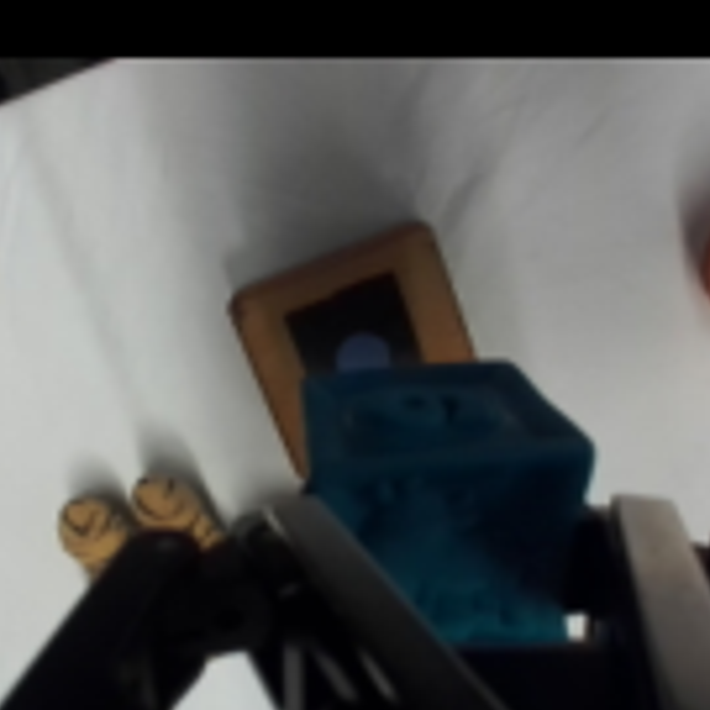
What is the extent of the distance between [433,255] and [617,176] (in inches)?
3.74

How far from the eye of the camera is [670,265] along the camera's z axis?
29.6cm

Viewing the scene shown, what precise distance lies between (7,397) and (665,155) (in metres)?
0.315

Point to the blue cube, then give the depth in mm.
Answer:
(444,486), 121 mm

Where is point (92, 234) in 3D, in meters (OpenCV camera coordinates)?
(-0.119, -0.055, 0.281)

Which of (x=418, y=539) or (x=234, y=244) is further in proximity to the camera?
(x=234, y=244)

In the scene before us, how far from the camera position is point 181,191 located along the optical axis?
28.0 cm

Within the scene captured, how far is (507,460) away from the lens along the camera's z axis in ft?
0.398

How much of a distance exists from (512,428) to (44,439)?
0.250 m

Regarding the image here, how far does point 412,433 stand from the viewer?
13.0cm

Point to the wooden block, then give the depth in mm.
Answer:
(355, 328), 258 mm

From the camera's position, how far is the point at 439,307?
258 mm

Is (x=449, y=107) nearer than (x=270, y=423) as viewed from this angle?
Yes

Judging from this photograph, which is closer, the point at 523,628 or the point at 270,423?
the point at 523,628

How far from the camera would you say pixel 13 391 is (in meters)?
0.293

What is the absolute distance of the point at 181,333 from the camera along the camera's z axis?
29.2 cm

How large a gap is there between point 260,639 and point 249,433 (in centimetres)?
20.6

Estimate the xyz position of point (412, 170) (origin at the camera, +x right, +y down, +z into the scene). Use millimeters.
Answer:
(24, -79, 283)

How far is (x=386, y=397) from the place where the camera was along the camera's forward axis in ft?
0.471
